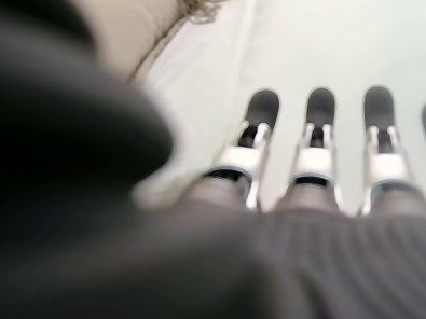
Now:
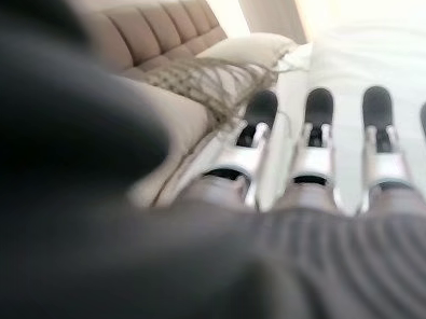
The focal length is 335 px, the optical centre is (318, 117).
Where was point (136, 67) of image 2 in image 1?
out of view
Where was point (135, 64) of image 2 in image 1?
out of view
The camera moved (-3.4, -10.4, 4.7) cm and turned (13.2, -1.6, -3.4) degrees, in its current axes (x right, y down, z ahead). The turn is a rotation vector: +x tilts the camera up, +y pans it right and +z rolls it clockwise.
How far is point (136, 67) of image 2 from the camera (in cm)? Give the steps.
Same point in image 1: out of view, so can't triangulate
Depth by eye: about 124.0 cm
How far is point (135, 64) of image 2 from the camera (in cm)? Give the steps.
Same point in image 1: out of view, so can't triangulate
Depth by eye: about 124.2 cm
